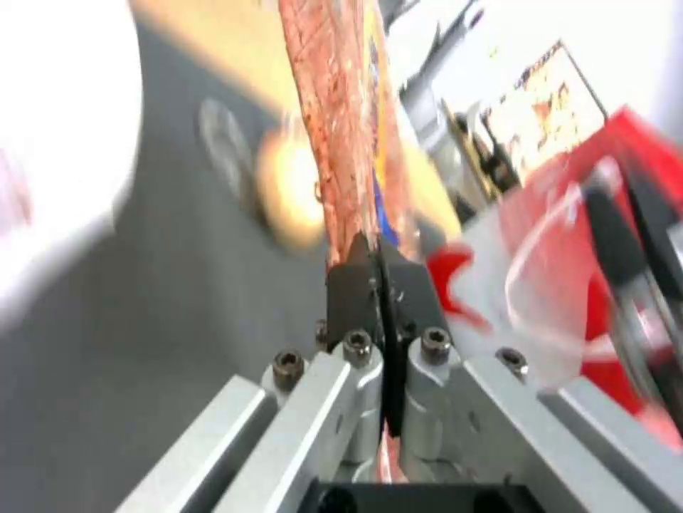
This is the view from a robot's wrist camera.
The spot at pixel (102, 363) is at a depth of 0.19 meters.
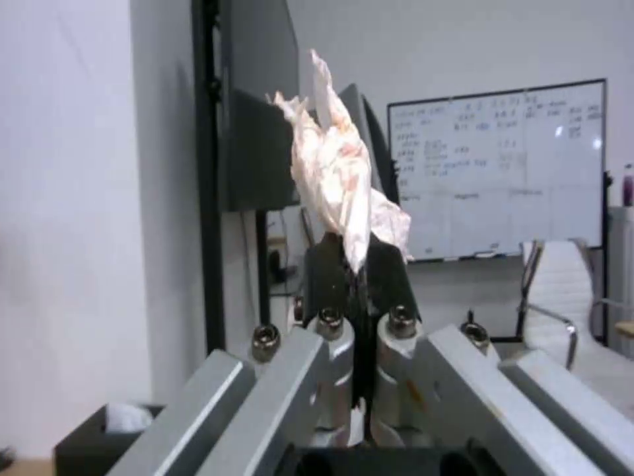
The spot at pixel (618, 229) is at a depth of 2.41 meters.
